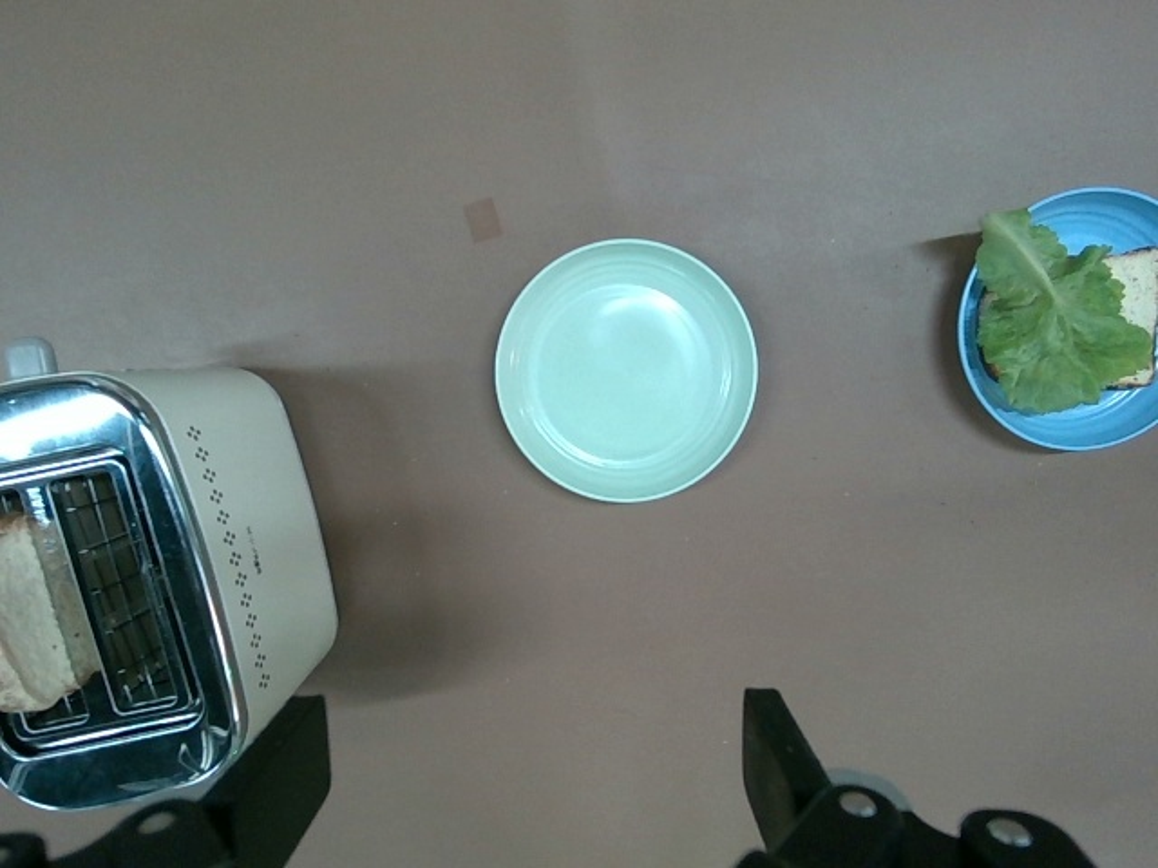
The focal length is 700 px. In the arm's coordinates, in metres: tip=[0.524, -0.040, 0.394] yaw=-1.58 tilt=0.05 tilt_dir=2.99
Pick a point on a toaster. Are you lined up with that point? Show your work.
Toaster: pixel (163, 478)
Where the gripper would land: (575, 452)
Offset right in the image ≈ -0.222 m
Offset up in the image ≈ 0.016 m (measured in the arm's xy plane; from this camera angle, the point appears below the landing spot)
Image right, in the arm's axes = (cos(yaw), sin(yaw)) = (cos(-1.58), sin(-1.58)) = (-0.009, -1.000)
Image up, in the arm's axes = (-sin(yaw), cos(yaw)) = (1.000, -0.009)
Move = offset right * image right + offset up * image up = -0.222 * (-0.009, -1.000) + 0.016 * (1.000, -0.009) = (0.018, 0.222) m
New position = tip + move = (0.524, -0.040) + (0.018, 0.222) = (0.542, 0.182) m
Distance to move = sqrt(0.018^2 + 0.222^2) = 0.223 m
Lined up (within 0.02 m)? 0.223 >= 0.02, so no
